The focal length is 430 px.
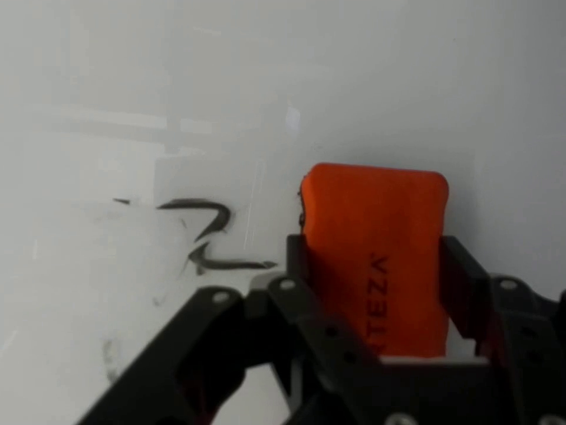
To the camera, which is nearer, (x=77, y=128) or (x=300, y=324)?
(x=300, y=324)

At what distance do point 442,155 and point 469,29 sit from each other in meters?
0.060

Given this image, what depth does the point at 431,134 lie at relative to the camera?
0.186 metres

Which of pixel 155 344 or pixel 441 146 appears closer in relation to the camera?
pixel 155 344

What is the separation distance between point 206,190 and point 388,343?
89mm

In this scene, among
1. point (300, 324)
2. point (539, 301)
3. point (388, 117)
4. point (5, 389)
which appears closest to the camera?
point (300, 324)

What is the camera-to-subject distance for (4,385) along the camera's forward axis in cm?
15.0

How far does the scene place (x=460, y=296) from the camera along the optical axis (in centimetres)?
13.9

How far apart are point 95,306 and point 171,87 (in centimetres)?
8.7

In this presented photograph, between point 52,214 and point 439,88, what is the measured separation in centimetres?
16.4

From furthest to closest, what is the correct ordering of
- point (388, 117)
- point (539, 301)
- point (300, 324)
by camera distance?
point (388, 117)
point (539, 301)
point (300, 324)

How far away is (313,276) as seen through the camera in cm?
15.3

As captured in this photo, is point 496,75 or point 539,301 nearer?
point 539,301

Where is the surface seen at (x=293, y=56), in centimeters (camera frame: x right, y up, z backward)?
(0.5, 6.4, -17.9)

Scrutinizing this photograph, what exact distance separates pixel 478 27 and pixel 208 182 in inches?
5.48

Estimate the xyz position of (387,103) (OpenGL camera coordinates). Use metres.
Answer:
(0.045, 0.046, -0.184)

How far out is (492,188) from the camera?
189mm

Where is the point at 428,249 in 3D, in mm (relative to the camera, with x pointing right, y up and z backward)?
(53, -14, -157)

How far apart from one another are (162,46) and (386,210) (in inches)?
4.20

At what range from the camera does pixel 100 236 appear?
160 mm

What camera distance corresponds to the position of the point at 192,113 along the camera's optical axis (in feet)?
0.558

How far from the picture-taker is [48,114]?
159 mm

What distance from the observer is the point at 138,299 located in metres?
0.161
